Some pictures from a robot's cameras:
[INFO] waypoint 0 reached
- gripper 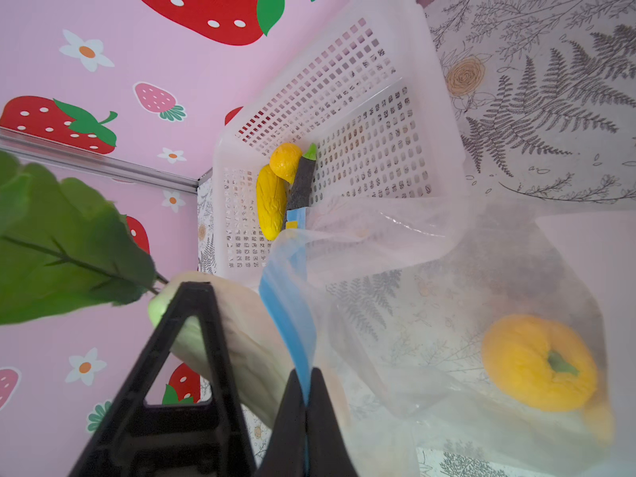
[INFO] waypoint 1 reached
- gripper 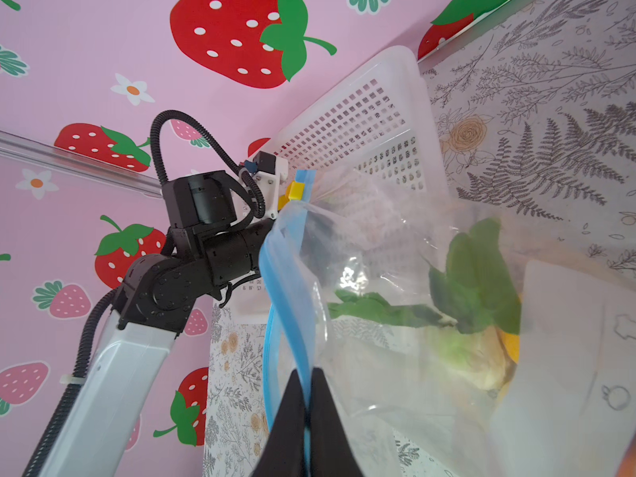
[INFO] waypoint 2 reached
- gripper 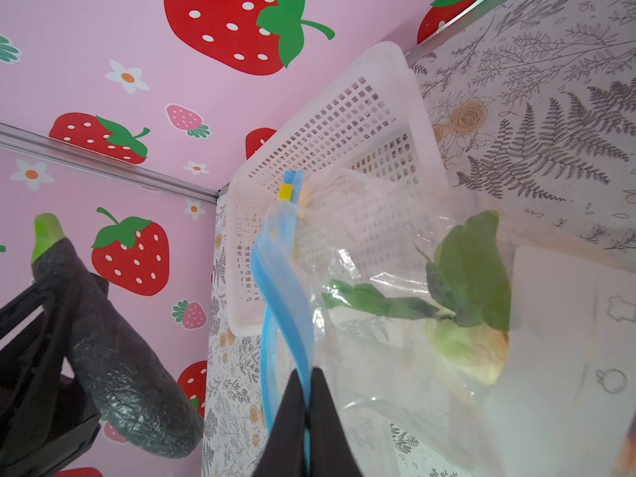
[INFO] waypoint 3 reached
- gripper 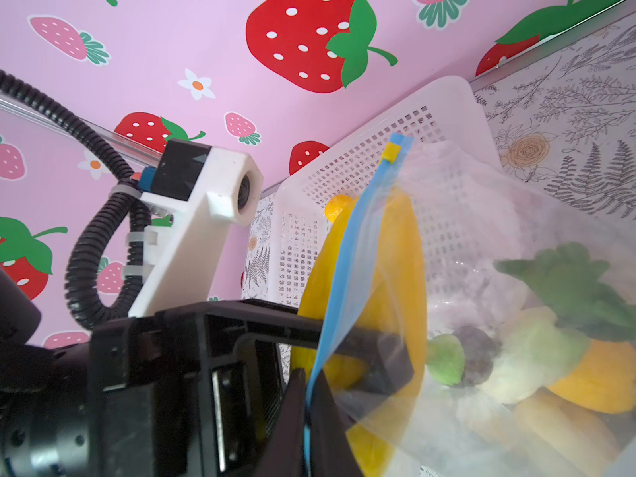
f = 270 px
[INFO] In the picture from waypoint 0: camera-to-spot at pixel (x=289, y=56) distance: 42.9 cm
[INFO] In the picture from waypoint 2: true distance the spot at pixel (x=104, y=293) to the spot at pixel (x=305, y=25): 39.0 cm
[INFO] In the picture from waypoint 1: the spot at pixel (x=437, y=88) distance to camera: 36.1 cm
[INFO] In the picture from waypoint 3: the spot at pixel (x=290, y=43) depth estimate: 39.3 cm
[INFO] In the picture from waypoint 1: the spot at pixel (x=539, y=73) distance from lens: 28.5 cm
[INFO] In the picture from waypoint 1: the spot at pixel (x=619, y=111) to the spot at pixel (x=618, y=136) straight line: 2.1 cm
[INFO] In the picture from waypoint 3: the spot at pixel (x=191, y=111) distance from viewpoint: 52.8 cm
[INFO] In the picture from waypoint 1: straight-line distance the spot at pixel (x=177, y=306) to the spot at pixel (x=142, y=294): 3.3 cm
